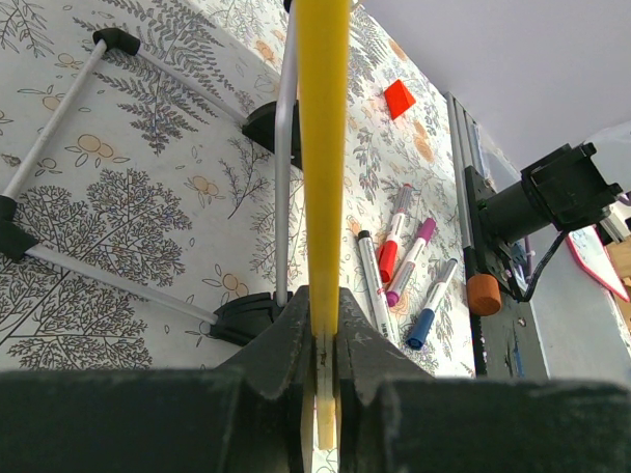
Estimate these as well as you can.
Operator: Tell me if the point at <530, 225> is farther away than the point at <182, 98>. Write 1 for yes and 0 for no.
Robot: 1
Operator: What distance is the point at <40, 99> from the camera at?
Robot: 0.212 m
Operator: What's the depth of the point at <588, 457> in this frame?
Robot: 0.030 m
